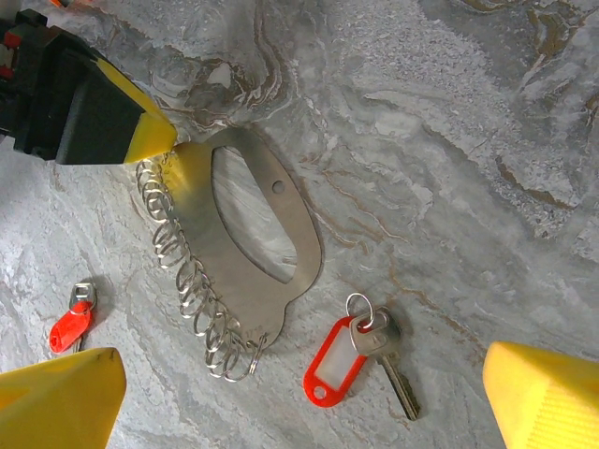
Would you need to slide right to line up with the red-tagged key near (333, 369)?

yes

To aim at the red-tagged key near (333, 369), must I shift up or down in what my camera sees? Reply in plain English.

The gripper, to aim squarely at the red-tagged key near (333, 369), must move in the image down.

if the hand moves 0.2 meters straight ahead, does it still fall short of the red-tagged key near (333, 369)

no

